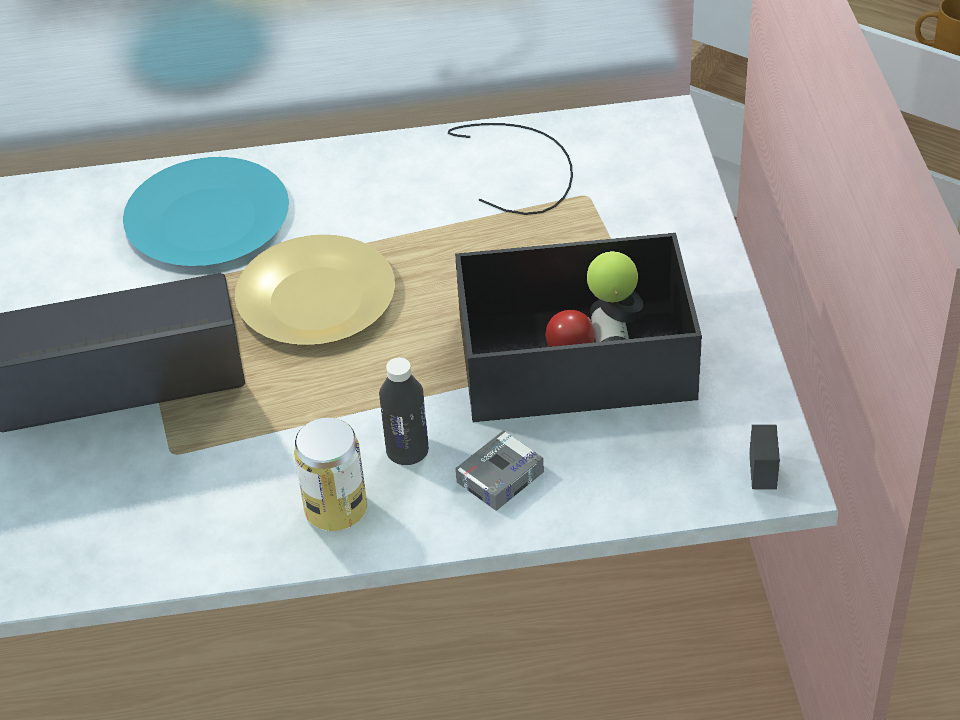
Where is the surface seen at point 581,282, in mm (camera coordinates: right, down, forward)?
(139, -106, 2543)

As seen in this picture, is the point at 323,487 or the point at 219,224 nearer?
the point at 323,487

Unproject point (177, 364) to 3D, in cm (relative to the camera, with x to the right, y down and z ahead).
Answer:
(-38.9, 0.6, 238.2)

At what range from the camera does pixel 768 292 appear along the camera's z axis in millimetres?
2953

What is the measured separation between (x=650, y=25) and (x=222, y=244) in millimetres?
747

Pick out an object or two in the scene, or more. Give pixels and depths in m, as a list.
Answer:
- laptop (118, 362): 2.335 m

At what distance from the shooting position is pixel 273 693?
10.427 feet

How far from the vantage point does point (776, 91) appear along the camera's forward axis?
2730mm

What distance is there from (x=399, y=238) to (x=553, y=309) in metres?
0.28

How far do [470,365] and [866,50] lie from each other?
632mm

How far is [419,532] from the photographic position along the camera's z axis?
90.97 inches

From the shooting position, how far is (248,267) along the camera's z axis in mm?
2635

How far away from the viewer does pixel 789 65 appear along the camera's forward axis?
8.639 feet

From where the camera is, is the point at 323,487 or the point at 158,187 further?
the point at 158,187

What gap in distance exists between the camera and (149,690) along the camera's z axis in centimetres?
319.4

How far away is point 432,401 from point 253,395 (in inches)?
9.55

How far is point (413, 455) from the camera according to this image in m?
2.38

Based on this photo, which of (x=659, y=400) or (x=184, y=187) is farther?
(x=184, y=187)
